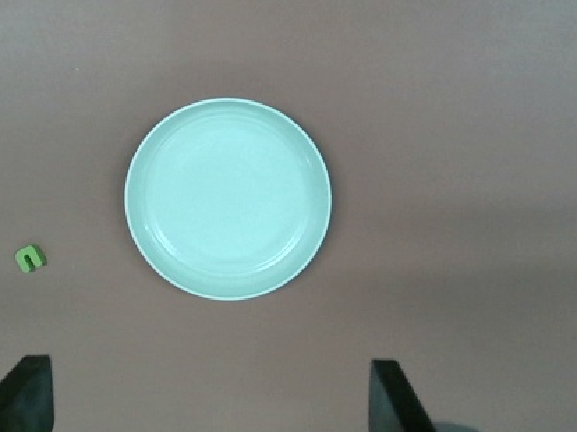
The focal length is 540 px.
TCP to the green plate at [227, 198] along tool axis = 37.6 cm
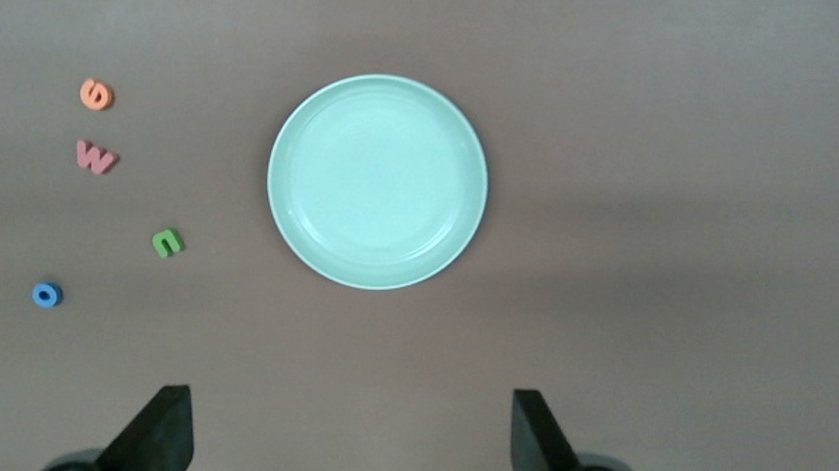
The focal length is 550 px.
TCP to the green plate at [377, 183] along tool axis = 35.6 cm
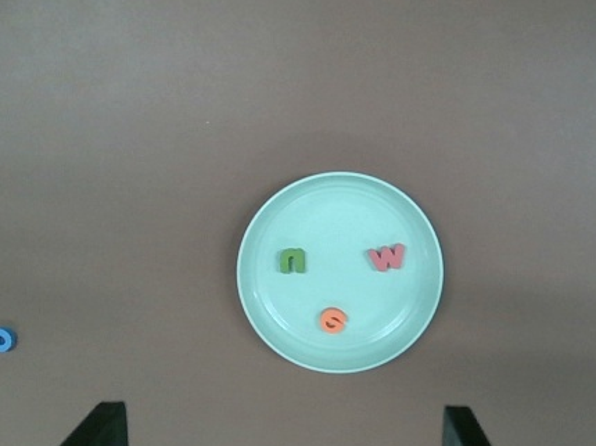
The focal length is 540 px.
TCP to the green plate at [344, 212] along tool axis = 36.7 cm
